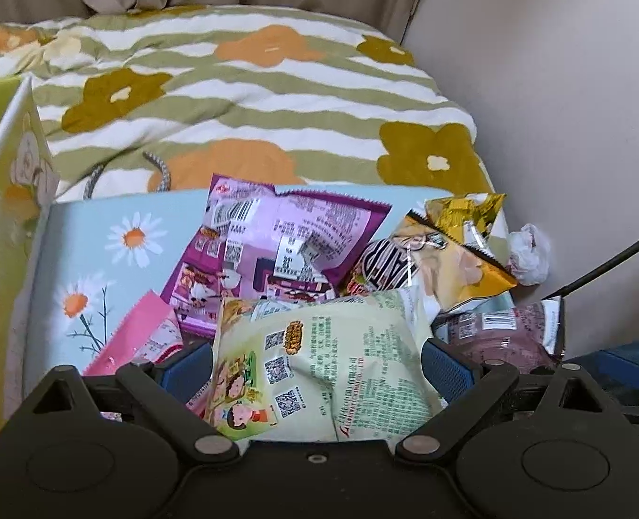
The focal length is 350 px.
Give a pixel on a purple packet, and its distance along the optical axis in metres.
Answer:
(276, 238), 0.198 metres

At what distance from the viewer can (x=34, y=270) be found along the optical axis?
0.701 ft

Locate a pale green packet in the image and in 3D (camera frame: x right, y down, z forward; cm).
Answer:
(323, 361), at (0.2, 3.8, 12.8)

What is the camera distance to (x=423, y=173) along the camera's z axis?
0.660 meters

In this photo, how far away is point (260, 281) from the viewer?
0.201m

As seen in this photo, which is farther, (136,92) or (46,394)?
(136,92)

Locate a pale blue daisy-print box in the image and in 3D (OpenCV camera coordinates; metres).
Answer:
(87, 267), at (-0.183, 0.005, 0.236)

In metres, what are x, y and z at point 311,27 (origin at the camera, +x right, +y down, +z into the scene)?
(-0.021, -0.680, 0.873)

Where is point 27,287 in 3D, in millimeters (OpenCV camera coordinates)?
(-220, 20, 197)

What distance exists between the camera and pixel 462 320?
0.225 m

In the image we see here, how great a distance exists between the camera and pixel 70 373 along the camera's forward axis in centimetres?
7.9

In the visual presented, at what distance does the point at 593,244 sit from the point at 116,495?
0.878 m

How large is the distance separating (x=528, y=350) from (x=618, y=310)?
2.066ft

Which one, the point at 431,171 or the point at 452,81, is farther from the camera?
the point at 452,81

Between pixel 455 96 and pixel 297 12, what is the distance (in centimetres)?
59.8

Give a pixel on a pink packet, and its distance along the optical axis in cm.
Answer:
[144, 342], 17.8 cm

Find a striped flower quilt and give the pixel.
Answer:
(253, 102)

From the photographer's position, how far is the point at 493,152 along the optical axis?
894 millimetres

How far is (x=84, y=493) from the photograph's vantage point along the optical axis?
3.8cm

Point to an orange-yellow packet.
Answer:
(455,262)

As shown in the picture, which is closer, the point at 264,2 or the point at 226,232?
the point at 226,232

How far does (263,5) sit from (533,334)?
4.433ft

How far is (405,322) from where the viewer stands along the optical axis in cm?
15.5
